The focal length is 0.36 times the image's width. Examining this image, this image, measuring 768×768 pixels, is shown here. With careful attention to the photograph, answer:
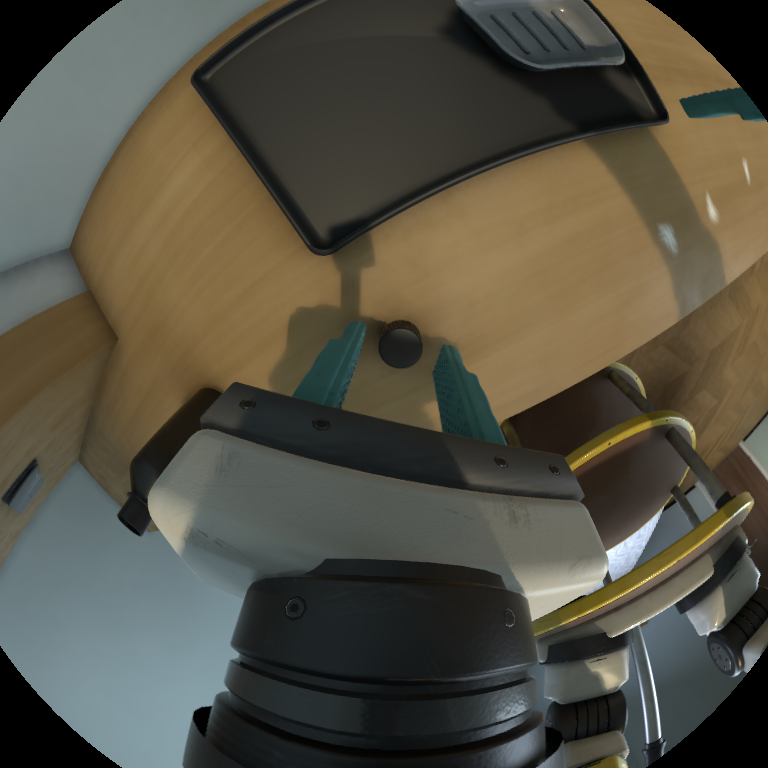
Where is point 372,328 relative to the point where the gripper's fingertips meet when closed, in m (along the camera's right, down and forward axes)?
(-0.019, -0.017, 0.014)

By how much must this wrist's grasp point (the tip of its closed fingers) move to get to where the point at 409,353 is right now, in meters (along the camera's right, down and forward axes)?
(0.006, 0.002, 0.001)

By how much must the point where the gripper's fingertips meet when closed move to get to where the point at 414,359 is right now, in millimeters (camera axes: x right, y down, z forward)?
(10, 6, 3)

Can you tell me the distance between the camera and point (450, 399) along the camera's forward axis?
13.7cm

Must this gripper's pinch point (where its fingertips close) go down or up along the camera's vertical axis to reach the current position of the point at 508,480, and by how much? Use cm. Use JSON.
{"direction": "down", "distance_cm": 4.8}

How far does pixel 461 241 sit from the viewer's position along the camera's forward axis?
163mm

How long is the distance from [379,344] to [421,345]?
2.8cm

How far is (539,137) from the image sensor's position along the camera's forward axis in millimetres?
114

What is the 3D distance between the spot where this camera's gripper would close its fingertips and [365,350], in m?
0.034

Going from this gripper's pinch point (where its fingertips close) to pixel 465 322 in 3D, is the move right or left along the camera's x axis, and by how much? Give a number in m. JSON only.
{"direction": "right", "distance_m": 0.047}

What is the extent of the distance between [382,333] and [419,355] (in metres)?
0.029

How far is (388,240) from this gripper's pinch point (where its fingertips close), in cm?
7.3

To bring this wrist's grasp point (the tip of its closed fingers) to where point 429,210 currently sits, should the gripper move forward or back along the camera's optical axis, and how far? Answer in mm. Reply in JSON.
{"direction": "back", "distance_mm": 30}

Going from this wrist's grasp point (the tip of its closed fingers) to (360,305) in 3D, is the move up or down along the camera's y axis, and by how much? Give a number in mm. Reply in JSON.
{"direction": "up", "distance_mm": 32}

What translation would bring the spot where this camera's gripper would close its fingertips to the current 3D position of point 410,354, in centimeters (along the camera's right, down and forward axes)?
(0.7, 0.3, 0.2)

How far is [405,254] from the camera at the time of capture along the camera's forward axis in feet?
0.559

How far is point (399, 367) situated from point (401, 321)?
3.2 centimetres

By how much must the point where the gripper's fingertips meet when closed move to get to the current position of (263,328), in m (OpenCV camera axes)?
(-0.105, -0.021, 0.018)

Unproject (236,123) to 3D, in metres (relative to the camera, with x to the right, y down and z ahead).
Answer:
(-0.104, -0.184, 0.116)

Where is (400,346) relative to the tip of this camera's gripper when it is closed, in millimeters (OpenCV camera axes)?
(0, -2, -1)
